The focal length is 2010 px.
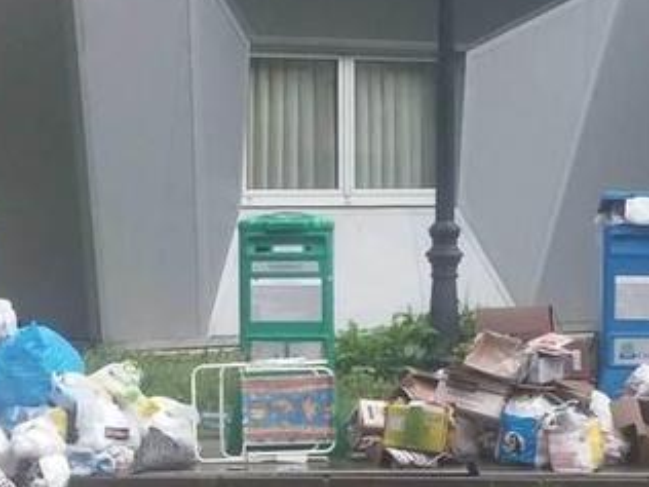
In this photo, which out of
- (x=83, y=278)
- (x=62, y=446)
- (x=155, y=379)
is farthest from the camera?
(x=83, y=278)

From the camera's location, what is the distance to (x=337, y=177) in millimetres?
17140

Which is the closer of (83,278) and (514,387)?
(514,387)

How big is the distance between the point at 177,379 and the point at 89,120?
2.93 metres

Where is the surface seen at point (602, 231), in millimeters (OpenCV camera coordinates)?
(1699, -75, 12265)

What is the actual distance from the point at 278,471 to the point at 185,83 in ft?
17.9

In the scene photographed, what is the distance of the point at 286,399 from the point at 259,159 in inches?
227

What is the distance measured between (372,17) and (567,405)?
6390 mm

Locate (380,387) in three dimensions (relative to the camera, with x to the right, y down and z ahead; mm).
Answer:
(358, 912, 12704)

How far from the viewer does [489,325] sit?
1189 centimetres

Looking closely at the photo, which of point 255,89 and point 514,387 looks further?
point 255,89

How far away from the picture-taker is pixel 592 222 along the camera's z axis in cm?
1777

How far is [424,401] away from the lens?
11.2 m

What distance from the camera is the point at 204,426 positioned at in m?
12.6

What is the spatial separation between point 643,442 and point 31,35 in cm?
724

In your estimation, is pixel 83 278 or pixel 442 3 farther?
pixel 83 278

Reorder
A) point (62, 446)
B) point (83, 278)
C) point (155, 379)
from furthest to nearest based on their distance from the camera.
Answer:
point (83, 278) > point (155, 379) > point (62, 446)

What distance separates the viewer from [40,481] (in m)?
10.6

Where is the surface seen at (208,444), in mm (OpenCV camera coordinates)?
(-699, 1211, 12041)

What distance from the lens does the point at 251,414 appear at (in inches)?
444

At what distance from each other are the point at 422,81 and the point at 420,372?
6173 millimetres

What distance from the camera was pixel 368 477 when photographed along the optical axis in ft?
35.9

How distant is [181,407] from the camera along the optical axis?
37.4ft
